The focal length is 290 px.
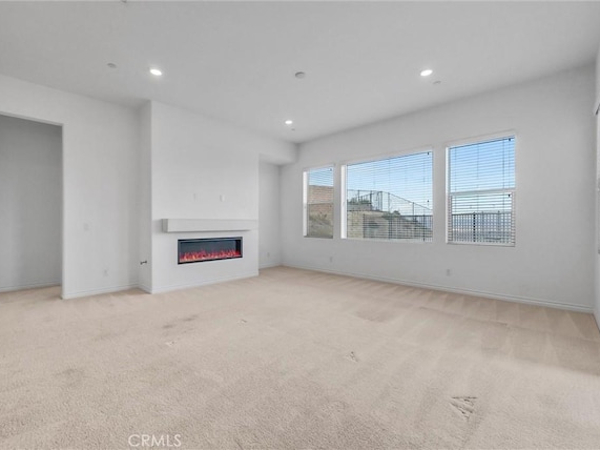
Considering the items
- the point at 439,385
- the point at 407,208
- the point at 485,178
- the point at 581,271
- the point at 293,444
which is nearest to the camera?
the point at 293,444

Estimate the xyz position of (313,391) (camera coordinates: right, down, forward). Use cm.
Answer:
(9, 112, 193)

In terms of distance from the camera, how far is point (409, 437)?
154cm

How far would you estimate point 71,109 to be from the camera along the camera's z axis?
4.14 meters

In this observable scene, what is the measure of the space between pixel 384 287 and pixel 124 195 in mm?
4694

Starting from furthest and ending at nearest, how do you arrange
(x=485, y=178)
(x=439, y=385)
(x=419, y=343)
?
(x=485, y=178) → (x=419, y=343) → (x=439, y=385)

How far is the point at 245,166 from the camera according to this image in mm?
5862

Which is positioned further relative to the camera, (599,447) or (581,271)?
(581,271)

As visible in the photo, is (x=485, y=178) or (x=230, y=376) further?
(x=485, y=178)

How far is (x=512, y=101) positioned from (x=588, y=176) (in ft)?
4.45

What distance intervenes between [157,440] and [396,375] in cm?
161

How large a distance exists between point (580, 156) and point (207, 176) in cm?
541

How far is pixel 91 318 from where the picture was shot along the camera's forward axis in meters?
3.26

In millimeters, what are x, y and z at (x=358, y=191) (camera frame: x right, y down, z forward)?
(1228, -699, 6101)

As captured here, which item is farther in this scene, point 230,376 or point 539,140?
point 539,140

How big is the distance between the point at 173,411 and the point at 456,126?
5136 mm

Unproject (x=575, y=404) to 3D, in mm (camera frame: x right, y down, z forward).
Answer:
(1715, 1119, 1871)

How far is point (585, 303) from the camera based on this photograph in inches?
147

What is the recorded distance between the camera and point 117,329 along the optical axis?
9.61ft

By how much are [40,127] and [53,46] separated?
8.31ft

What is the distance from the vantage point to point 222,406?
1.75 metres

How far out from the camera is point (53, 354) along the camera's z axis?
2.34m

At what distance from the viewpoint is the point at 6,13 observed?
8.16ft
